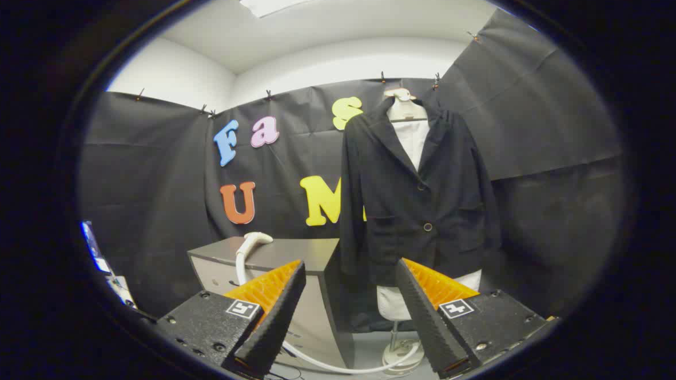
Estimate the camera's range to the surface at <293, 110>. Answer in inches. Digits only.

40.0

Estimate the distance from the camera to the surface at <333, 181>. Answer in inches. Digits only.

38.1

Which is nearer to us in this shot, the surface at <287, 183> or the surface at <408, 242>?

surface at <408, 242>

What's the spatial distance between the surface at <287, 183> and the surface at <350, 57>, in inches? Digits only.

45.7

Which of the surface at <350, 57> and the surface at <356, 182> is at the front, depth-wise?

surface at <356, 182>

